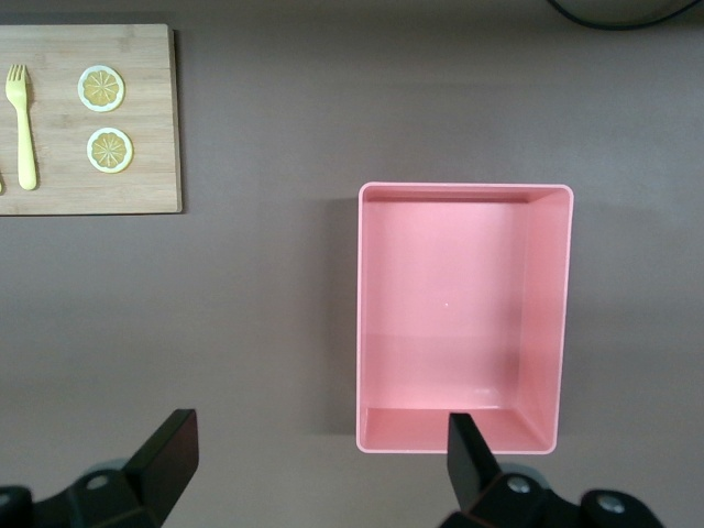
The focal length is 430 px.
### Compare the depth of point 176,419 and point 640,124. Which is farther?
point 640,124

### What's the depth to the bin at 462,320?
23.3 inches

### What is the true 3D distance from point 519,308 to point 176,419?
21.1 inches

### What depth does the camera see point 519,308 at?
23.2 inches

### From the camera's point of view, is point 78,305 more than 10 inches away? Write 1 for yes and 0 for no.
1

